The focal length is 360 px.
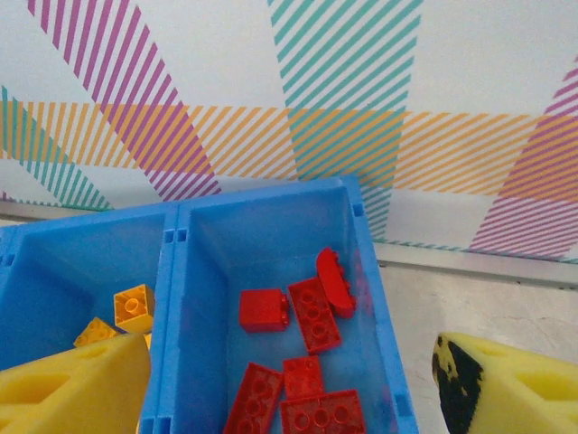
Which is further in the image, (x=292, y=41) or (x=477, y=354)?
(x=292, y=41)

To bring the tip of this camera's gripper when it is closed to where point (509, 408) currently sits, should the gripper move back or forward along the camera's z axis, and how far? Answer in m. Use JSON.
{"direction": "back", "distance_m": 0.030}

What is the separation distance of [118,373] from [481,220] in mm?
343

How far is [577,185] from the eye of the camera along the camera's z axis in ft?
0.91

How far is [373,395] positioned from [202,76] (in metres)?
0.28

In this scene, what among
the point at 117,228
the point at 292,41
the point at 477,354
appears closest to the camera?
the point at 477,354

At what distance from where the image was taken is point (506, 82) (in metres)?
0.22

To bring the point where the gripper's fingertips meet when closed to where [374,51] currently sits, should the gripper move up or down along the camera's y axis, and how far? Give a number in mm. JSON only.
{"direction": "up", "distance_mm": 139}

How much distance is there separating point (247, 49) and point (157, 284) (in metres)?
0.18

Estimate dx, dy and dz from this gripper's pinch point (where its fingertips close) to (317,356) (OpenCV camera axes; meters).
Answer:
(0.027, 0.085, 0.214)

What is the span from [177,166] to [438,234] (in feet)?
0.92

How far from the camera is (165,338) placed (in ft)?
0.80

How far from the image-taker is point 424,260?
14.80 inches

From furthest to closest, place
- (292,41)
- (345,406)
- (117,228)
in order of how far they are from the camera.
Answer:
(117,228), (345,406), (292,41)

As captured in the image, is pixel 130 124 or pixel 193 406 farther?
pixel 130 124

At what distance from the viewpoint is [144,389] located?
9.1cm

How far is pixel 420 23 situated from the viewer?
0.20 meters

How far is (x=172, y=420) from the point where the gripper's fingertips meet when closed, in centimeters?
16.6

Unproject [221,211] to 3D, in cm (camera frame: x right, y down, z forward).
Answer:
(-5.4, -0.6, 30.4)

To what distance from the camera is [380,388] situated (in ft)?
0.78

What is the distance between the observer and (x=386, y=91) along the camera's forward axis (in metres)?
0.24

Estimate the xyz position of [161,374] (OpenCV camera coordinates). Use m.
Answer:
(-0.080, 0.102, 0.229)

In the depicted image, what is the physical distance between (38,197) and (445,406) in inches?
22.40

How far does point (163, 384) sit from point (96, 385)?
177mm

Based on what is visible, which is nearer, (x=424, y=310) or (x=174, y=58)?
(x=174, y=58)

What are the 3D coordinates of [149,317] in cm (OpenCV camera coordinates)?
(-12.6, 9.3, 33.0)

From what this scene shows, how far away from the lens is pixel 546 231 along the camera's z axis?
0.33 meters
